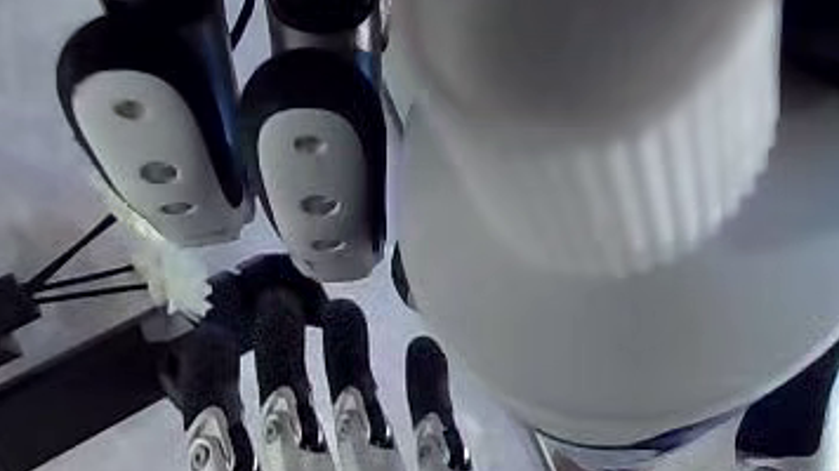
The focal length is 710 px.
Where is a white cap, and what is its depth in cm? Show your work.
Pixel: (585, 41)
Edge pixels: (393, 25), (777, 39)
Span in pixels = √((777 - 393)² + (39 - 25)²) = 384 px
True span ≈ 2.8 cm
Distance = focal length × true span / span in pixels = 710 × 2.8 / 384 = 5.2 cm
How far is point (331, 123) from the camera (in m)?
0.089
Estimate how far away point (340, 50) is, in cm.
8.7
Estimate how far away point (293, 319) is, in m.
0.188
